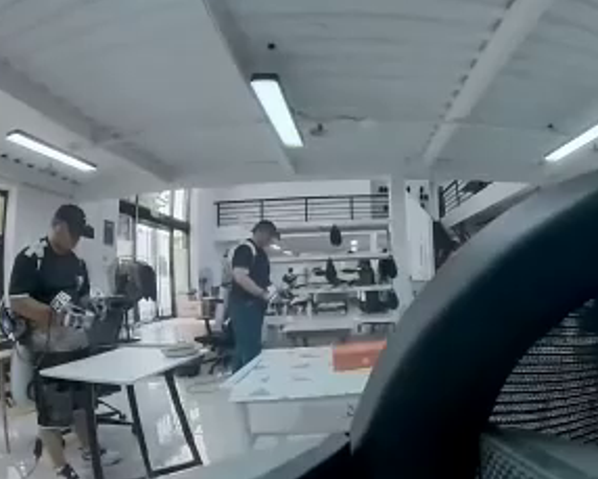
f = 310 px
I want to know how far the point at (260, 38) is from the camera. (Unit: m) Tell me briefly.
The estimated depth of the point at (260, 38) from the camera is 2.21 meters.
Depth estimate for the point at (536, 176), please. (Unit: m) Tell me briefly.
Measured from the camera, the point at (536, 176) is 3.88 meters away.
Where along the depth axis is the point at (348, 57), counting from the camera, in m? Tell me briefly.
From the lens, the point at (348, 57) is about 2.37 meters away.
